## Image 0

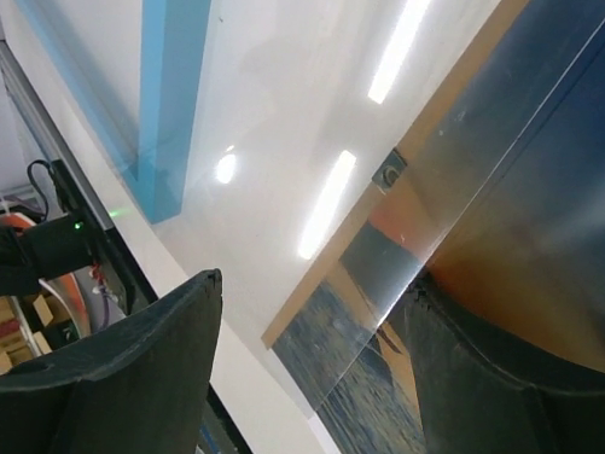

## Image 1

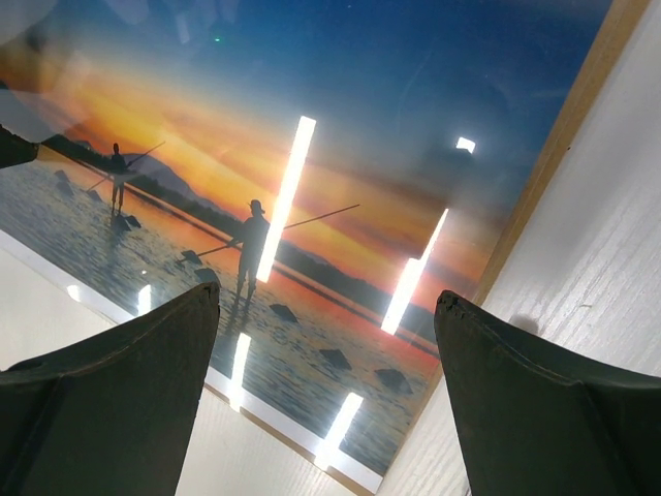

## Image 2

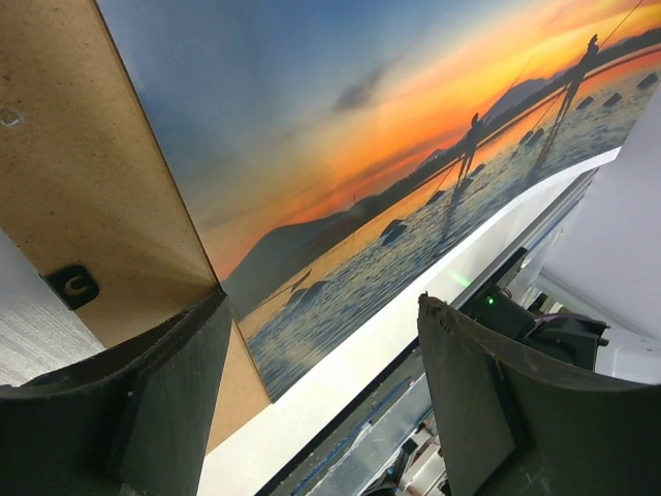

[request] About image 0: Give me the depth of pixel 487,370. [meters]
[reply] 0.075 m
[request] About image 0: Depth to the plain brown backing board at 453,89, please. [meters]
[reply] 0.115 m
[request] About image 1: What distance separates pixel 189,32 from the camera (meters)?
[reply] 0.222 m
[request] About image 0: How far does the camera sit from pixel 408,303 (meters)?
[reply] 0.142 m
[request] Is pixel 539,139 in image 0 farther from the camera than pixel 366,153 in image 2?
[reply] no
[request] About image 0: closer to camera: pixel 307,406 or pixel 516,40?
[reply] pixel 516,40
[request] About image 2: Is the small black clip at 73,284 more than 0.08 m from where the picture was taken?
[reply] yes
